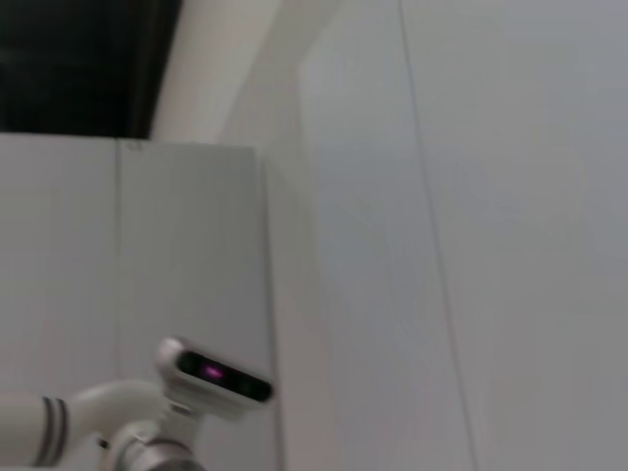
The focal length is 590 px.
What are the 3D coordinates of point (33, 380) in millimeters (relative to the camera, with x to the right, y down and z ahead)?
(-646, 321, 1349)

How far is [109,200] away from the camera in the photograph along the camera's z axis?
4.905ft

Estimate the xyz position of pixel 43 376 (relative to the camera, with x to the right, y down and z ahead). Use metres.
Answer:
(-0.626, 0.313, 1.354)

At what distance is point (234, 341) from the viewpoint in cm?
146.4

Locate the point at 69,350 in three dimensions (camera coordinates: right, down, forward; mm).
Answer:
(-579, 260, 1378)

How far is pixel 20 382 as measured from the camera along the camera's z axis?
4.413 feet

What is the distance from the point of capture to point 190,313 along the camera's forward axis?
146.3 centimetres

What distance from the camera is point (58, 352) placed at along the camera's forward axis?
1.37 m

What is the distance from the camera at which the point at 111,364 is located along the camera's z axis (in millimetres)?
1389

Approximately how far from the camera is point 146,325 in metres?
1.43

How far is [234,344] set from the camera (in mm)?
1463

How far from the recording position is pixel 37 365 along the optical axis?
53.36 inches
